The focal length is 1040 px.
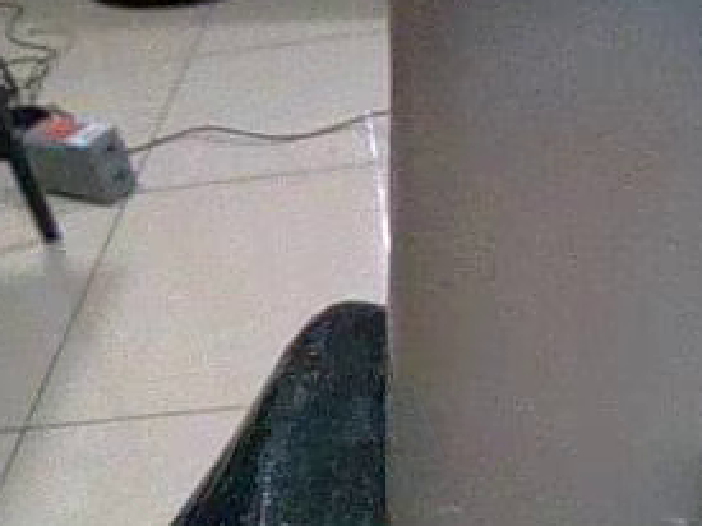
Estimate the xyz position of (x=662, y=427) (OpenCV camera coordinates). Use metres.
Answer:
(0.018, 0.009, 0.058)

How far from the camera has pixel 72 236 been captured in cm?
139.2

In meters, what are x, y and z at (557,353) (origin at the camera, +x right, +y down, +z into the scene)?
(0.011, 0.005, 0.056)

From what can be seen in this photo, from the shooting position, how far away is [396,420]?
0.213ft

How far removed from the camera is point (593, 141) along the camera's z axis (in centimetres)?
5.3

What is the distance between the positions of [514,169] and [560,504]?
19 millimetres

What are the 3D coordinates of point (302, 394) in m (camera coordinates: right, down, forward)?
(-0.003, 0.009, 0.070)

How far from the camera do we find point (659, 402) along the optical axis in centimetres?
5.7

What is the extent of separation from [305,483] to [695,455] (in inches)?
0.91

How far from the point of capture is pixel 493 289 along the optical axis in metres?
0.057

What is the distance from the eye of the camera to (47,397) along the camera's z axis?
1.149 metres

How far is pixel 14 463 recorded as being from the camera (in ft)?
3.524

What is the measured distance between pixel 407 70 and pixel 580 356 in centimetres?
1.9

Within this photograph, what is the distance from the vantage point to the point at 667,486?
0.060 meters

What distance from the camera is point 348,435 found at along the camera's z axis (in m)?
0.067

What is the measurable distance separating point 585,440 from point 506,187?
0.015 m
